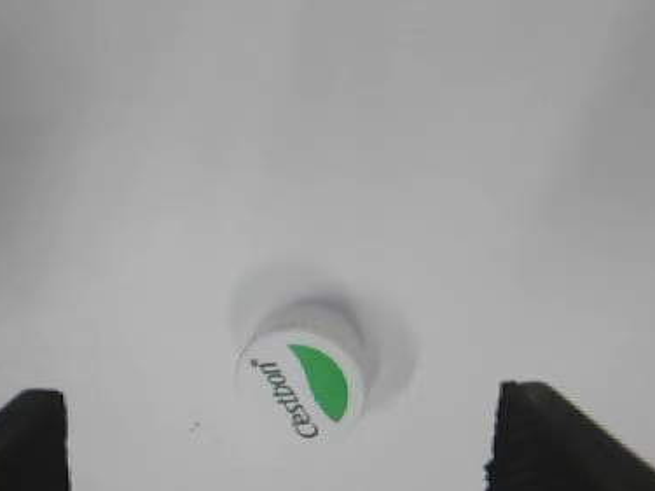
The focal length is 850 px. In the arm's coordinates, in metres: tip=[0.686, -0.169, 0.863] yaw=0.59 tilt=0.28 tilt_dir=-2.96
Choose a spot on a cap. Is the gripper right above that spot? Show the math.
Cap: pixel (303, 380)
Spot straight below the gripper: (367, 269)
Gap right in the image ≈ -0.015 m
Gap up in the image ≈ -0.028 m
Image right, in the arm's axes = (cos(yaw), sin(yaw)) = (cos(0.59), sin(0.59)) = (0.831, 0.556)
Image up, in the arm's axes = (-sin(yaw), cos(yaw)) = (-0.556, 0.831)
Move = gap right * image right + gap up * image up = -0.015 * (0.831, 0.556) + (-0.028) * (-0.556, 0.831) = (0.003, -0.032) m
Target = tip + move = (0.686, -0.169) + (0.003, -0.032) = (0.689, -0.201) m
Length of the move = sqrt(0.003^2 + (-0.032)^2) = 0.032 m
Lined up (within 0.02 m)? 0.032 >= 0.02, so no
